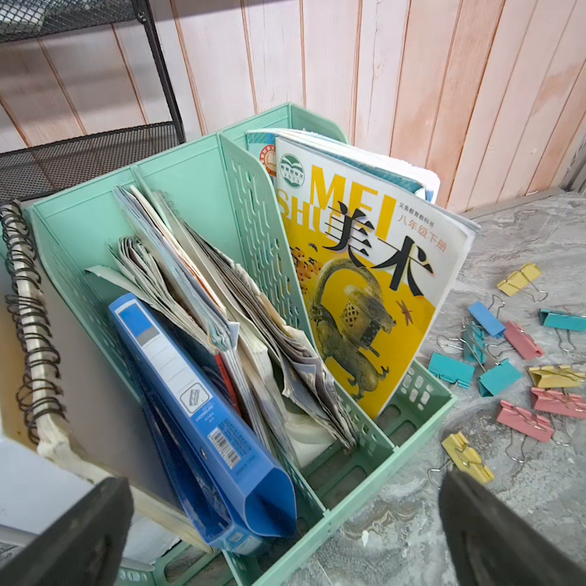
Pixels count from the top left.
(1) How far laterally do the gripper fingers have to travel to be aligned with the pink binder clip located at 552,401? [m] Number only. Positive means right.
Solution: 0.308
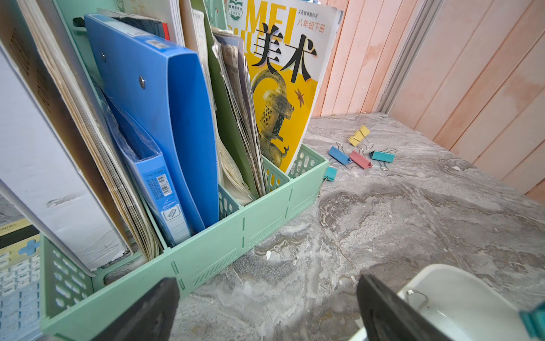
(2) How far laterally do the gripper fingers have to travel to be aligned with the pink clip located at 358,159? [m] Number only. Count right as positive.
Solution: 0.213
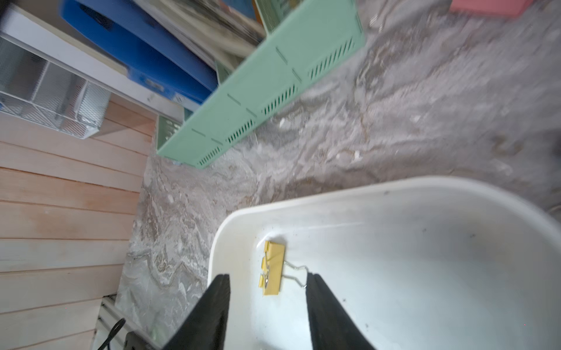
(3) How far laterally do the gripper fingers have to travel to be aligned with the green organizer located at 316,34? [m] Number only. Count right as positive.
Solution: 0.050
